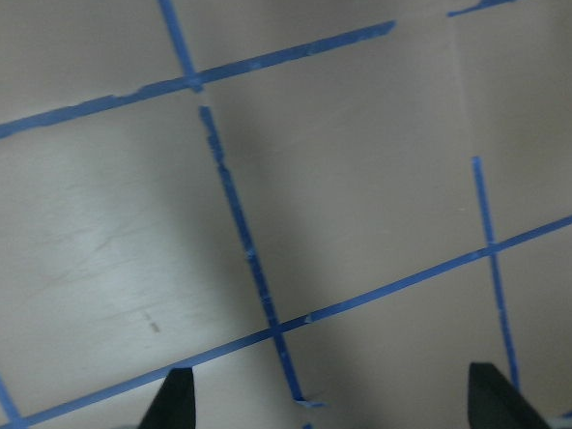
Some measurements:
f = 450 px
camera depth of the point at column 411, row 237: 17.6 inches
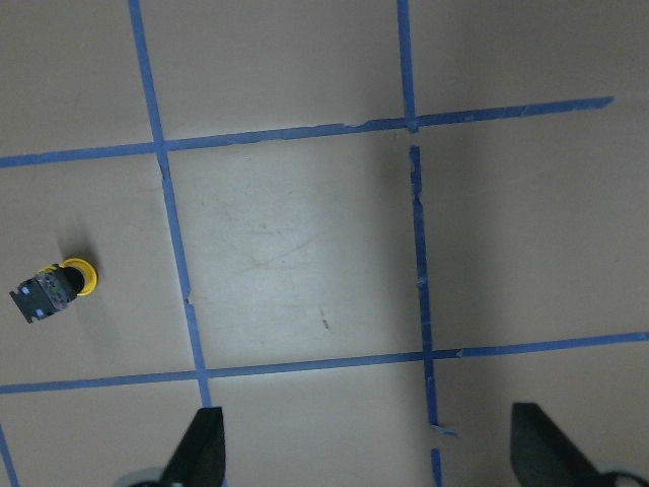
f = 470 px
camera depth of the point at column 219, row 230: 18.5 inches
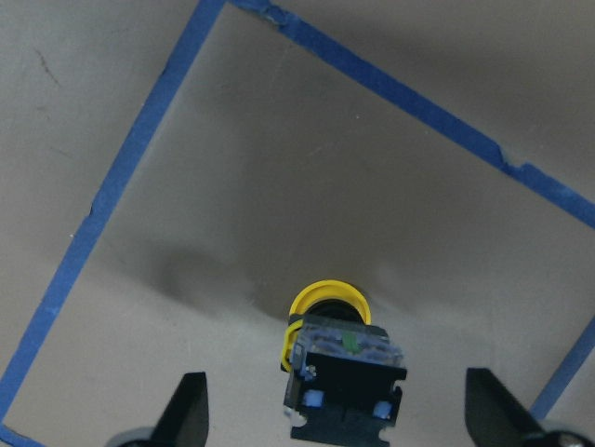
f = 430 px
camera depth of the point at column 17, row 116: 7.7 inches
